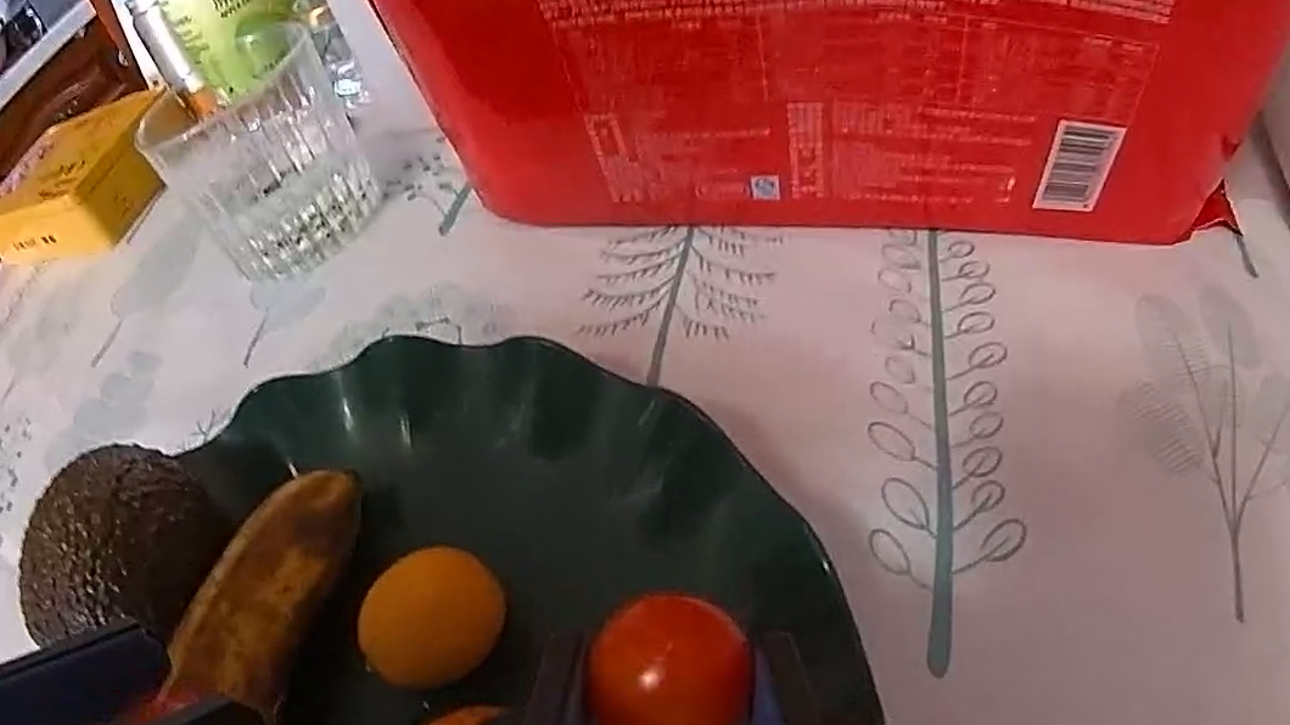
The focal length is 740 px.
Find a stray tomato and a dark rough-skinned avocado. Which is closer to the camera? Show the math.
Stray tomato: pixel (668, 669), depth ≈ 10.5 cm
Dark rough-skinned avocado: pixel (121, 538), depth ≈ 15.1 cm
Comparison: 10.5 < 15.1
Closer to the camera: stray tomato
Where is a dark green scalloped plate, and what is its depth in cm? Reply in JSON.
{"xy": [594, 488], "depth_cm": 19.0}
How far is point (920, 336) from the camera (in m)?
0.21
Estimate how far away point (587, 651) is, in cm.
11.5
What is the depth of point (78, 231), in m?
0.32
